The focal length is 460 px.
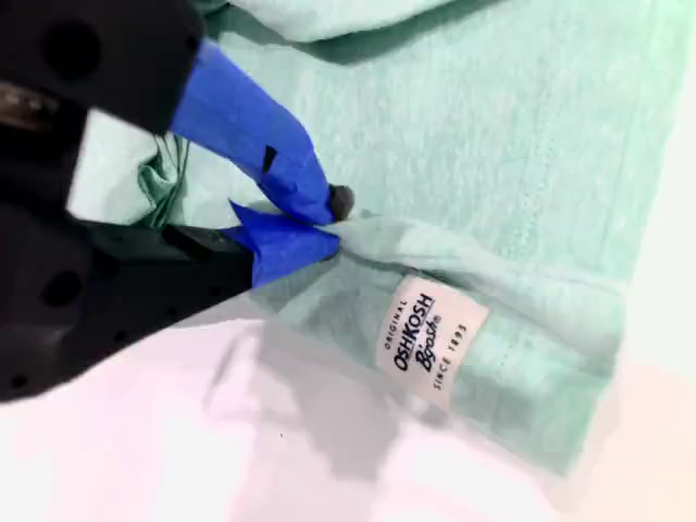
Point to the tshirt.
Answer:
[522, 131]

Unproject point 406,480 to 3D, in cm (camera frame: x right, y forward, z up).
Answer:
(0.8, 10.6, -5.7)

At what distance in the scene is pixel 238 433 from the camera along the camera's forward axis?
0.466ft

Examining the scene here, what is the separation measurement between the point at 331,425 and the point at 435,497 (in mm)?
31

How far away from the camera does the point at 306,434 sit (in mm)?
125

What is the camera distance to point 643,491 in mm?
79

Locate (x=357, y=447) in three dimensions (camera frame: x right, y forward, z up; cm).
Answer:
(-0.4, 11.5, -5.3)

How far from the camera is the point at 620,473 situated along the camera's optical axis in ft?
0.264

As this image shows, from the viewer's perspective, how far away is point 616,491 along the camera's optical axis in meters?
0.081

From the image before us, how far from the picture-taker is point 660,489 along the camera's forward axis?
0.078 m

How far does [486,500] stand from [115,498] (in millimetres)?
167

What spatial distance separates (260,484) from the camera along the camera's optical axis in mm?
137

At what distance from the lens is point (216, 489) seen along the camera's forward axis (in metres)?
0.150
